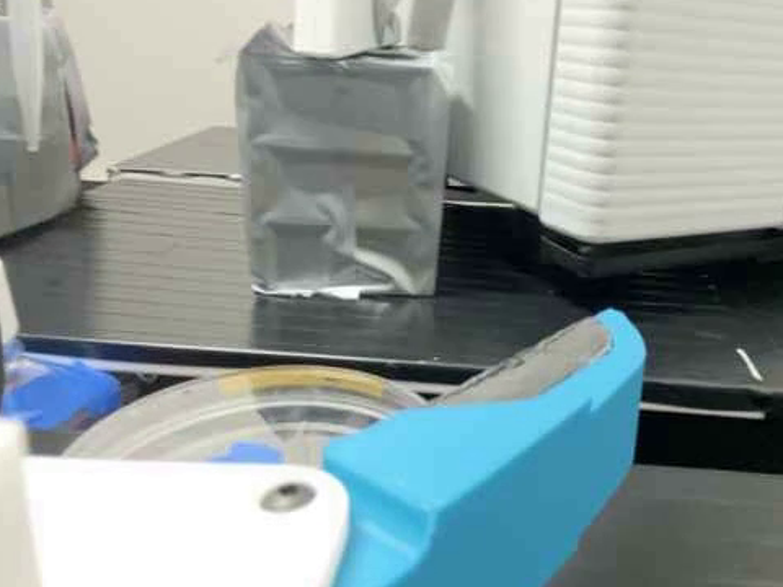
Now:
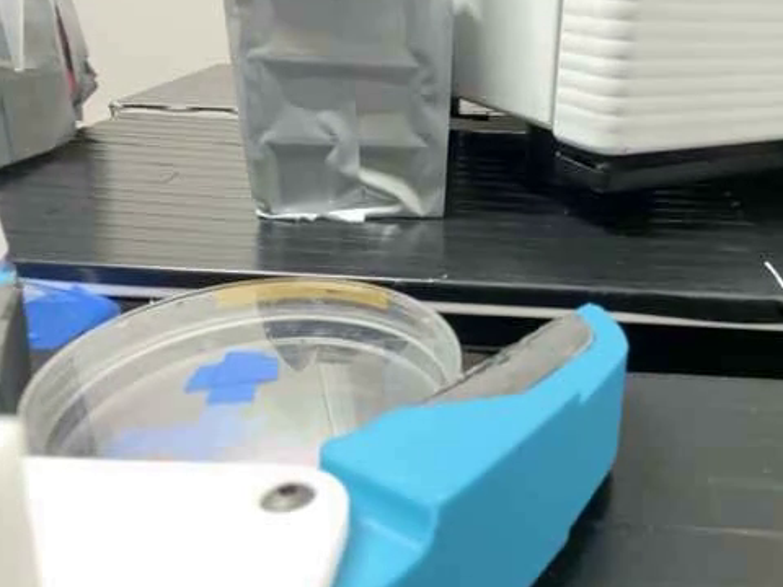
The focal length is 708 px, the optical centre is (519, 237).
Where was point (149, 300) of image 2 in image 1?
[152, 381]
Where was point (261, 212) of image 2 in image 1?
[258, 288]
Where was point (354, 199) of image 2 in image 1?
[349, 277]
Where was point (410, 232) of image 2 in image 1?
[401, 310]
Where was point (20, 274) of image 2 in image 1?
[24, 349]
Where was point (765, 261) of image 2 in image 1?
[738, 348]
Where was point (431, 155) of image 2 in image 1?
[424, 238]
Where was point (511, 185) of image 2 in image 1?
[498, 262]
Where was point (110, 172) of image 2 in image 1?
[109, 242]
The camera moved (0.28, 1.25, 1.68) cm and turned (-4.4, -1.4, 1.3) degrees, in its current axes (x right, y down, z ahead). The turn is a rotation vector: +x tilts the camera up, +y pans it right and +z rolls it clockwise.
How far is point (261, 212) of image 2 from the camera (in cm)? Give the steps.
Match in image 1: (258, 288)
Lens distortion: small
Without the rotation = (258, 288) rotated by (4.4, 1.4, -1.3) degrees = (279, 239)
Shift in y = 239 - 212 = 27 px
Pixels from centre = 239 - 237 = 2 px
Depth = (focal length × move down - pixels from centre × move ahead) / shift = (708 × 1.25 - 2 × 1.68) / 27 = (885 - 3.36) / 27 = 881.64 / 27 = 32.7 cm
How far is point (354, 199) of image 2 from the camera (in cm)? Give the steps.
Match in image 1: (349, 277)
Lens distortion: small
Without the rotation = (349, 277) rotated by (4.4, 1.4, -1.3) degrees = (368, 226)
Shift in y = 226 - 199 = 27 px
Pixels from centre = 226 - 237 = -11 px
Depth = (focal length × move down - pixels from centre × move ahead) / shift = (708 × 1.25 - (-11) × 1.68) / 27 = (885 - (-18.48)) / 27 = 903.48 / 27 = 33.5 cm
